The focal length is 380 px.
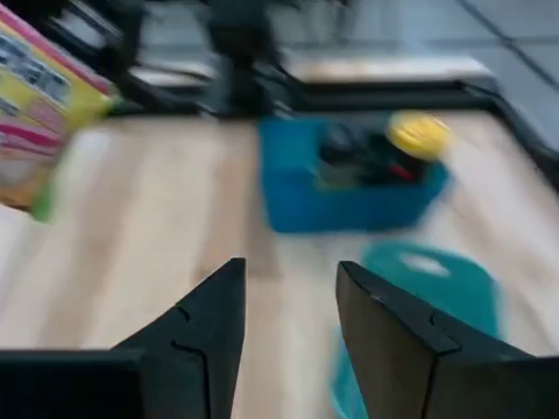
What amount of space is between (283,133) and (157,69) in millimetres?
320

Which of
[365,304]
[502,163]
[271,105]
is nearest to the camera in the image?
[365,304]

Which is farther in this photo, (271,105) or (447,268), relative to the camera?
(271,105)

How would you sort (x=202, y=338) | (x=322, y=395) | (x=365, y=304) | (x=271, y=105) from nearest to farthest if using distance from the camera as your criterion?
(x=202, y=338)
(x=365, y=304)
(x=322, y=395)
(x=271, y=105)

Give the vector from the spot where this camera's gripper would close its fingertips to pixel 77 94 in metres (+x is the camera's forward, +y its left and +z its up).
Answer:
(0.098, 0.119, 0.084)

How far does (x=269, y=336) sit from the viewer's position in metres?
0.324

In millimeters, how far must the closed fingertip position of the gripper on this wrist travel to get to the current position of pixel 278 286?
255

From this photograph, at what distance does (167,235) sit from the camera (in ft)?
1.312

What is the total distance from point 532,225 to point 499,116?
0.221 metres

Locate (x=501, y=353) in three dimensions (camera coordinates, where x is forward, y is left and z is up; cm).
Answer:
(6.0, -3.4, -2.2)

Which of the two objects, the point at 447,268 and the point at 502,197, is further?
the point at 502,197

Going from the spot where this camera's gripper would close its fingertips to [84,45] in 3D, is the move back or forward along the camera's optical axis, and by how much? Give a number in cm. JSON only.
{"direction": "forward", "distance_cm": 12.4}

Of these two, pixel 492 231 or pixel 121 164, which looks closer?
pixel 492 231

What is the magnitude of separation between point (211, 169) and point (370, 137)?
0.691 feet

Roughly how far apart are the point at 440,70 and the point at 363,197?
16.48 inches

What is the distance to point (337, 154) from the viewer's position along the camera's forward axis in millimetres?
349

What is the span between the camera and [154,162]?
488 mm

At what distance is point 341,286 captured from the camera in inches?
3.94

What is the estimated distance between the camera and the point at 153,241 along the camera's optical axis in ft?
1.294

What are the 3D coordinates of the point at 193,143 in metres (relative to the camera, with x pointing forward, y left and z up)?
(0.518, 0.119, 0.091)

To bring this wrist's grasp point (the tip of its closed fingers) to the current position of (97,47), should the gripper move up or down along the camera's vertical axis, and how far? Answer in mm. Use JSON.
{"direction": "up", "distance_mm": 122}

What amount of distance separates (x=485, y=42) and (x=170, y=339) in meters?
3.666

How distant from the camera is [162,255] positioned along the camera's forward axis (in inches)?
15.05

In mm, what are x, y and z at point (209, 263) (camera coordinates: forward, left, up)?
(376, 71, -54)

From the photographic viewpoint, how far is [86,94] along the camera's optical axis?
0.690 feet

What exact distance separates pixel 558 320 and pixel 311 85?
441mm

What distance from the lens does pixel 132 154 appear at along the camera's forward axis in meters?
0.499
